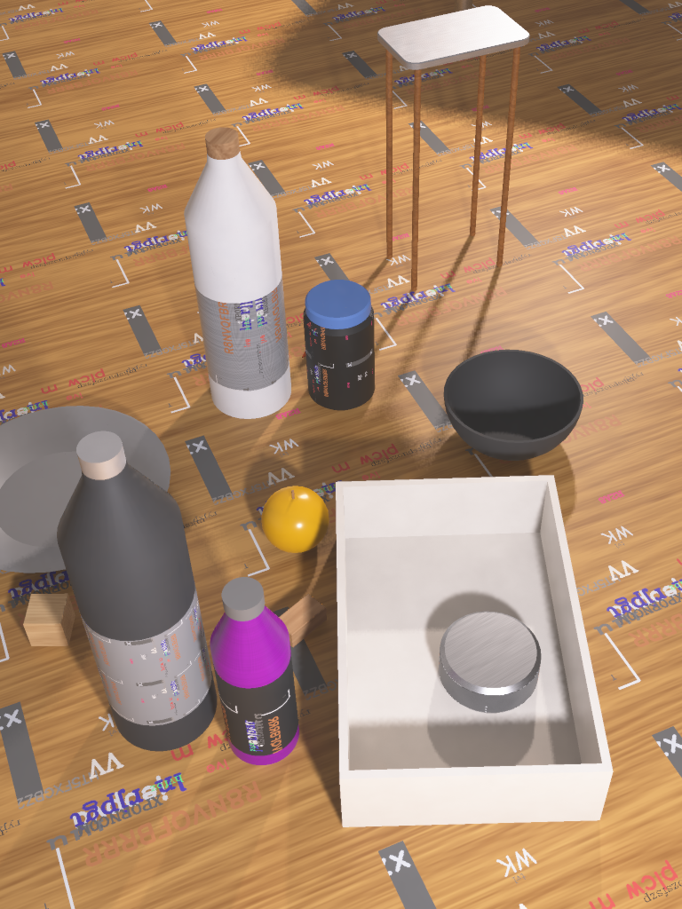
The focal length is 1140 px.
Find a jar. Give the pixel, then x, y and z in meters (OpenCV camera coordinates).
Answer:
(339, 344), at (-0.001, -0.111, 1.151)

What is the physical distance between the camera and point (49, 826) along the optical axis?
2.940 ft

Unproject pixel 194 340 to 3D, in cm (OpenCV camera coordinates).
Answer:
(-16.9, -13.2, 131.5)

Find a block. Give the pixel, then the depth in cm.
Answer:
(304, 619), 100.6 cm

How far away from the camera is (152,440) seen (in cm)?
116.7

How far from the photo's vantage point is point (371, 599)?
103.9 centimetres

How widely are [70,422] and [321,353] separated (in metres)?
0.275

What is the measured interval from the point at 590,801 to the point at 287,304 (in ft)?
2.324

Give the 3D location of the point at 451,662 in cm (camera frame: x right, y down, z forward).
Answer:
(9.2, 17.3, 94.7)

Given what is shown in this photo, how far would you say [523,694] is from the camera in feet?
3.091

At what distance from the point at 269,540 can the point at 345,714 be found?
0.782ft

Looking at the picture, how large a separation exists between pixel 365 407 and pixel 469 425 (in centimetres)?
11.6

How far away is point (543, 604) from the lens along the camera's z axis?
1030 mm

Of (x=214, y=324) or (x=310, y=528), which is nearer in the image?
(x=310, y=528)

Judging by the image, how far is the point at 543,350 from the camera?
1.283 metres

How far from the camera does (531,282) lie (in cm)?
137.2

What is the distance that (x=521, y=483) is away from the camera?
3.415 ft

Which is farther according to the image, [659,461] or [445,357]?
[445,357]
